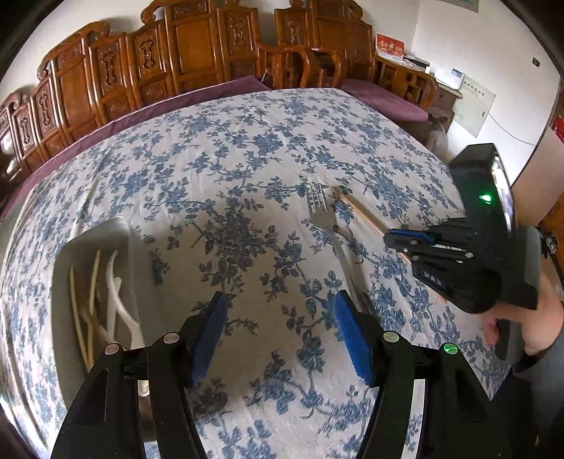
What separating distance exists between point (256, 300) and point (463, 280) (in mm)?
178

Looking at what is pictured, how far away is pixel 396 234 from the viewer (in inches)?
8.49

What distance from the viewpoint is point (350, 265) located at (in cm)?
21.7

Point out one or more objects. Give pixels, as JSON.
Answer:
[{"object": "tray", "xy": [67, 282]}]

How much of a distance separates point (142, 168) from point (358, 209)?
1.149ft

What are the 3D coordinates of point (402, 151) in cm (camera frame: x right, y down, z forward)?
(24.3, -17.9, 36.1)

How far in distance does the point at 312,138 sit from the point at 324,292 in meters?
0.275

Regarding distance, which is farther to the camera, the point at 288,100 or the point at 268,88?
the point at 268,88

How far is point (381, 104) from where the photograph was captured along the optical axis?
747 mm

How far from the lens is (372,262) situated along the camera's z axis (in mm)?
220

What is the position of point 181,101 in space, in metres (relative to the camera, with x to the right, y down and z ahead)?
(-0.449, -0.617, 0.745)

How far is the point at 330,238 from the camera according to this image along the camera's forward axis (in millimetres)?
235

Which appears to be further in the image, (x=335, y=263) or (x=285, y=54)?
(x=285, y=54)

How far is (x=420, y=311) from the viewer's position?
7.37 inches

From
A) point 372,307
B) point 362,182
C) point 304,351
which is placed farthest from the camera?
point 362,182

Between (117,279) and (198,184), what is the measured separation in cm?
16.5

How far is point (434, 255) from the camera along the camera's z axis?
0.158 m

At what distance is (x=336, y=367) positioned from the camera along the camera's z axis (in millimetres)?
161
